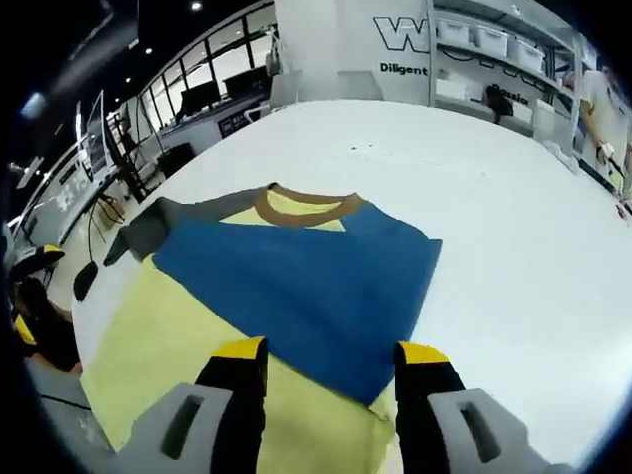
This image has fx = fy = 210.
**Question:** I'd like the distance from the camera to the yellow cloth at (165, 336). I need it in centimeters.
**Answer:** Close to 15.0 cm.

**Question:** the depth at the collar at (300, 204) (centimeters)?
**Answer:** 25.3 cm from the camera.

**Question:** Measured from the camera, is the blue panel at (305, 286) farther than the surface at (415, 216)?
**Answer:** no

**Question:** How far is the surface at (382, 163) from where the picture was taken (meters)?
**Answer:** Estimated at 0.309 m.

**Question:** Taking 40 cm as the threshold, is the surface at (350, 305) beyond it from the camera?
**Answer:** no

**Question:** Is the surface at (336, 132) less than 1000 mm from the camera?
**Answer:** yes

